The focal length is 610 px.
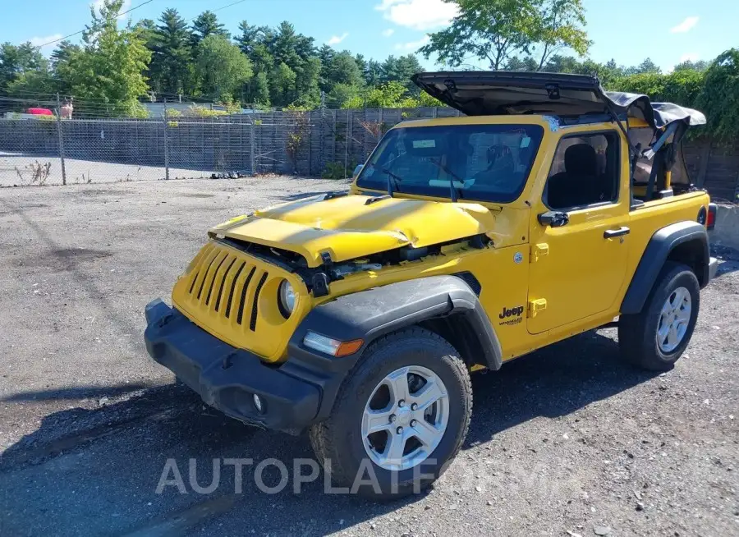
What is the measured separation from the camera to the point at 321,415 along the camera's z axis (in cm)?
280

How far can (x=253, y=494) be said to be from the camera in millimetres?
3264

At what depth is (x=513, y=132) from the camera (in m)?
4.09

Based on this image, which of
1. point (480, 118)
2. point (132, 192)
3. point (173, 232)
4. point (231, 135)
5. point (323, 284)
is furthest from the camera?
point (231, 135)

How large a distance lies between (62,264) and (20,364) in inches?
135

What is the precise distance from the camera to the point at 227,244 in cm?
375

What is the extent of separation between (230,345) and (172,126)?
29835 millimetres

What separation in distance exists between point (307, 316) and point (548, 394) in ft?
7.83

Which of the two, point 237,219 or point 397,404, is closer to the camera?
point 397,404

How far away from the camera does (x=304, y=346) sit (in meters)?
2.87

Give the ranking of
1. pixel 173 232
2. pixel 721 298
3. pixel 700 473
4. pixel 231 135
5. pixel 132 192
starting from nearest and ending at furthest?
pixel 700 473
pixel 721 298
pixel 173 232
pixel 132 192
pixel 231 135

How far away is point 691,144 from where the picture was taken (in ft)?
46.3

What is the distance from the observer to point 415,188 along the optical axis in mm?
4387

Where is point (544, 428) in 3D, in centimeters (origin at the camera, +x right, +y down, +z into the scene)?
(116, 106, 402)

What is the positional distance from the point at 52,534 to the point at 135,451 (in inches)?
30.4

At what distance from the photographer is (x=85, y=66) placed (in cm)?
4166

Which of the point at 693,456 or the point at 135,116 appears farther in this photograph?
the point at 135,116

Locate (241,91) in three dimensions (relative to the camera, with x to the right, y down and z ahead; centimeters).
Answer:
(-1544, -2140, 7319)

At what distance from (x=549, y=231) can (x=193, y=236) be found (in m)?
7.40

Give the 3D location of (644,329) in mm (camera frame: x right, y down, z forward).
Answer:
(2114, 469, 4645)

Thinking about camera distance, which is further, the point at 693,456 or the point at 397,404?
the point at 693,456

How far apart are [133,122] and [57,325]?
25.3 meters

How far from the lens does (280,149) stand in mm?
26422
